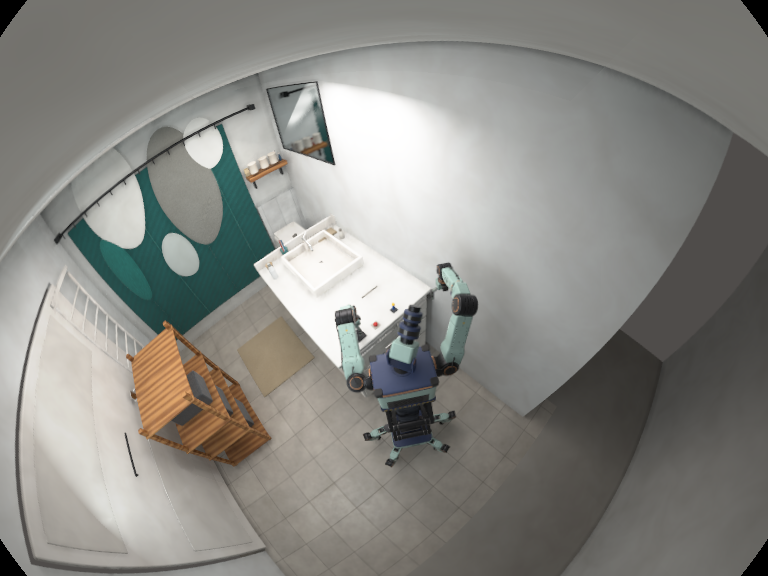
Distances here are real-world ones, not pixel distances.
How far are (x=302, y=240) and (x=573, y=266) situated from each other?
7.023 feet

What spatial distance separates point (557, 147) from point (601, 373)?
264.2 centimetres

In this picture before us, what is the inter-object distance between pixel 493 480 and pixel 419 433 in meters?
0.933

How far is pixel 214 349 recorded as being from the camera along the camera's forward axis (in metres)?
2.972

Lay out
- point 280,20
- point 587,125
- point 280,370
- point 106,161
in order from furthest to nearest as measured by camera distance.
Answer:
point 280,370
point 106,161
point 587,125
point 280,20

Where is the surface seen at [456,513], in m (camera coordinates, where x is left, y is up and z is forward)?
(-0.594, -1.846, 1.681)

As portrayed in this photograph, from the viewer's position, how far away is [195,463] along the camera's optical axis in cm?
171.3

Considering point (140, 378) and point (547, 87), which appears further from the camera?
point (140, 378)

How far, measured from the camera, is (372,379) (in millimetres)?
1194

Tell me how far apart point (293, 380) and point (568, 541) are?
10.269 ft

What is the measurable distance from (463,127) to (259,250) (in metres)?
2.861

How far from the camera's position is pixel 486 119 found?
949mm

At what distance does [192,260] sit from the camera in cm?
255.4

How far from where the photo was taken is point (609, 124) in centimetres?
58.2

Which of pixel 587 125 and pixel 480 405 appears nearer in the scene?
pixel 587 125

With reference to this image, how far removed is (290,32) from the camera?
0.392 feet

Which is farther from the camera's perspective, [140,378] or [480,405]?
[480,405]

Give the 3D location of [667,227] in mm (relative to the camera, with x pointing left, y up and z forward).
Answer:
(-1000, 213, 589)

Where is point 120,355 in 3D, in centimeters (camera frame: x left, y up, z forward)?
(241.5, -61.9, 165.8)

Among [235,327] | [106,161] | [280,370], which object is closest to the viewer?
[106,161]

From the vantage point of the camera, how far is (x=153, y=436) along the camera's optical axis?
1.206 metres

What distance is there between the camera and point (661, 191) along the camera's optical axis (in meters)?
0.550

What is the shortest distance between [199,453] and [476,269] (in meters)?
2.509
